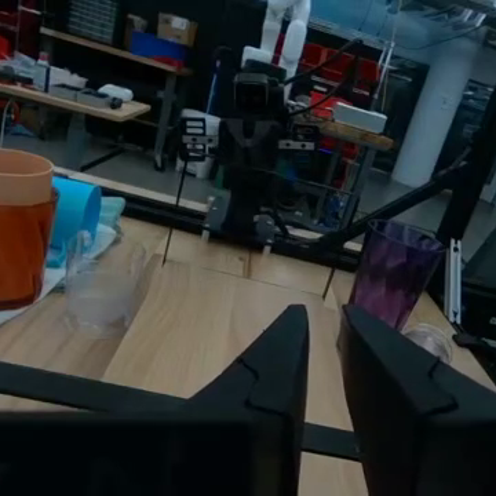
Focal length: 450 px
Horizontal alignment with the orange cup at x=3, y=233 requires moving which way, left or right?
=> Left
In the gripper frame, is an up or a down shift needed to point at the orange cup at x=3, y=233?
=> Down
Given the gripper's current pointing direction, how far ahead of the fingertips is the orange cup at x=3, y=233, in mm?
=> 285mm
